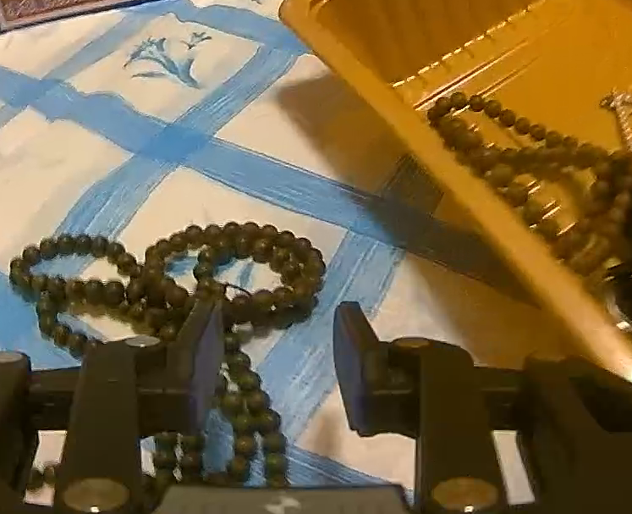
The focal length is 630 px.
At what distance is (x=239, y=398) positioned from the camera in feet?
0.676

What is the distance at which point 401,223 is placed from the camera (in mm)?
265

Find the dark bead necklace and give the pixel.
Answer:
(162, 266)

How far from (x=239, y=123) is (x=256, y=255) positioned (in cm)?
9.0

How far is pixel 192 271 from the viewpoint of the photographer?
24.9 cm

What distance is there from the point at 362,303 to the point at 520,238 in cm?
7.3

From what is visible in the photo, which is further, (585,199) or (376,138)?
(376,138)

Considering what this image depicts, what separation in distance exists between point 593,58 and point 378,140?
12.9 cm

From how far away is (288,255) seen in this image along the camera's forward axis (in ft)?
0.823

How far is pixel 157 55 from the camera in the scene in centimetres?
35.3

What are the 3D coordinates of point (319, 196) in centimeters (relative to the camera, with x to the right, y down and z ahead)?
(0.1, -2.7, 27.6)

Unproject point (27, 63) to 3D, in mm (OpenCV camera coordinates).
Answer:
(-183, -118, 357)

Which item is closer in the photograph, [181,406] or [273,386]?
[181,406]

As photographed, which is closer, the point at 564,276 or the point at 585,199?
the point at 564,276

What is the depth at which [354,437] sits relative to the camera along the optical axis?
203mm

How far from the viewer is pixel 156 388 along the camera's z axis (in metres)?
0.092

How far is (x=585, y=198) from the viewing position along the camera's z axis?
249 millimetres

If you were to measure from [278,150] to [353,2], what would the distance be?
0.274ft
